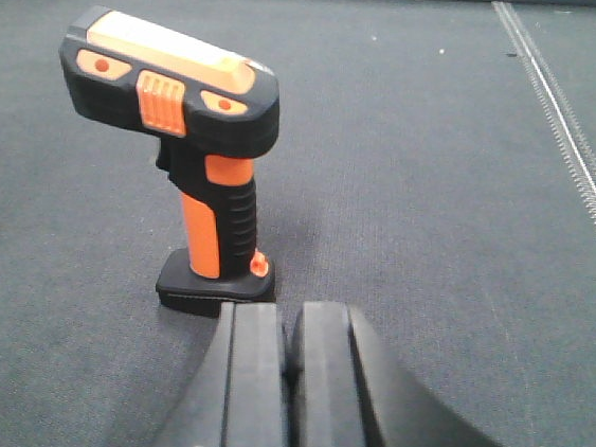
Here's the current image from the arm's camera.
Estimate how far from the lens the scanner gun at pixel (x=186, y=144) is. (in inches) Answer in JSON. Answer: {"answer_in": 10.2}
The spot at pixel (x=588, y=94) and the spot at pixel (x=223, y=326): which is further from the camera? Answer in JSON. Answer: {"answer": "spot at pixel (x=588, y=94)"}
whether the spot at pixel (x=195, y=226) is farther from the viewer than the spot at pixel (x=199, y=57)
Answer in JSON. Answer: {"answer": true}
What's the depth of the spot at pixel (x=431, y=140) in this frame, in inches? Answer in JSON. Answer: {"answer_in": 20.2}
